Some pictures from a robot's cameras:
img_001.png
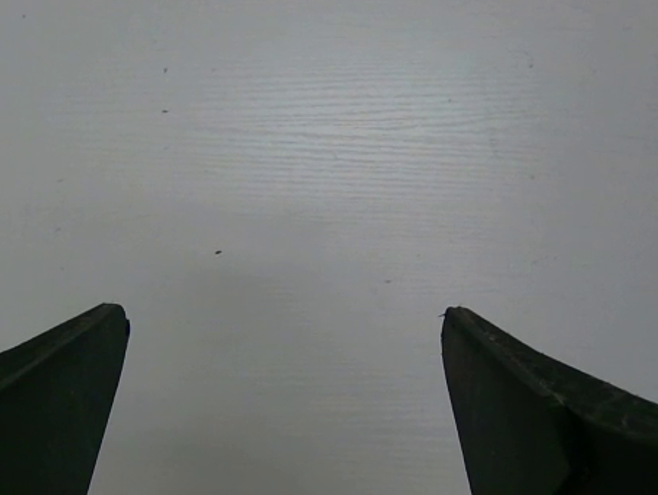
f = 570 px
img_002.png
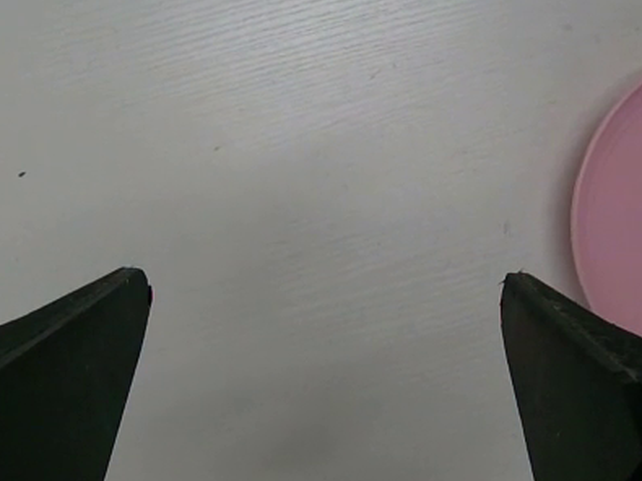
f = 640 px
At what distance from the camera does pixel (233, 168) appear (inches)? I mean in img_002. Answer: 14.2 inches
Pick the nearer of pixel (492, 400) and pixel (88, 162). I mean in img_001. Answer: pixel (492, 400)
